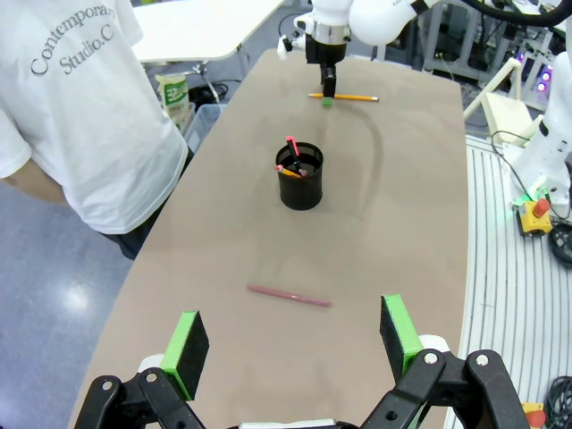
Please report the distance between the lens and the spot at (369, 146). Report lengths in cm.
69.1
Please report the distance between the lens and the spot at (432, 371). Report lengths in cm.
8.6
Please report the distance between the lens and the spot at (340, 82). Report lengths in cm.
81.5
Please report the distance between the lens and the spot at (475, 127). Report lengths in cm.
199.6
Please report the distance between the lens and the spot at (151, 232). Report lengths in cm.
60.7
